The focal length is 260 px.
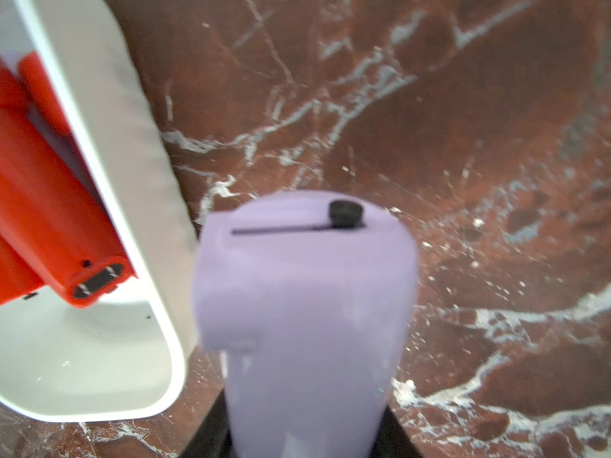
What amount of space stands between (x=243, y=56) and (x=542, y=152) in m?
0.168

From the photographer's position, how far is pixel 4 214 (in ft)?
0.347

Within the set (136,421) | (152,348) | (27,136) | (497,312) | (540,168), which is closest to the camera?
(27,136)

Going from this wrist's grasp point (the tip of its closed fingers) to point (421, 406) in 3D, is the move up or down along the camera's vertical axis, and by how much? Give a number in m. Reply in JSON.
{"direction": "down", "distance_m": 0.075}

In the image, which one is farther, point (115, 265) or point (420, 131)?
point (420, 131)

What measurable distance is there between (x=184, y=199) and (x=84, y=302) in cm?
8.0

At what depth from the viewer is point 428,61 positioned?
0.134 meters

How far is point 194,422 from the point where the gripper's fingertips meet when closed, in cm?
22.0

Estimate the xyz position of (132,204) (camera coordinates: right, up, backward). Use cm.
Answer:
(-7.6, 1.0, -11.2)

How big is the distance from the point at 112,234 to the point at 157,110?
0.080 metres

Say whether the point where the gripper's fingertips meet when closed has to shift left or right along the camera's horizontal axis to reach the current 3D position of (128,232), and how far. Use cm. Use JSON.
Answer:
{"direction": "left", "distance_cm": 7.3}

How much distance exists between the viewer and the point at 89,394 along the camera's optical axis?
0.554 feet

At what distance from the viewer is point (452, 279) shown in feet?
0.545

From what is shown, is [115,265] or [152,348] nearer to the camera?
[115,265]

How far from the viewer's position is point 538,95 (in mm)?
132

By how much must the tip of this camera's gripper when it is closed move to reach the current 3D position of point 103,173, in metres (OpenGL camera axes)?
(-0.079, 0.072, -0.007)

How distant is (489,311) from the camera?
169mm

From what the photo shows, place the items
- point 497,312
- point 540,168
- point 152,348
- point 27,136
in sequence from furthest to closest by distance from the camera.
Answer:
1. point 152,348
2. point 497,312
3. point 540,168
4. point 27,136

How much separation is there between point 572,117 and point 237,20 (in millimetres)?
179

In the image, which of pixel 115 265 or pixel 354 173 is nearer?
pixel 115 265

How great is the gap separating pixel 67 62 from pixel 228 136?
7.7 centimetres

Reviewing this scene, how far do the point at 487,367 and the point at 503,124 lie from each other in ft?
0.483

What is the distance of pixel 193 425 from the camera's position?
246 millimetres

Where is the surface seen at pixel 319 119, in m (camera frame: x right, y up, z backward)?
(0.008, 0.059, -0.149)

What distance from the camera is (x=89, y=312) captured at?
21.7cm

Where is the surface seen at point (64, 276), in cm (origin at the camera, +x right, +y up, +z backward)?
(-10.9, -2.0, -11.2)

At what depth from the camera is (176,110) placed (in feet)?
0.521
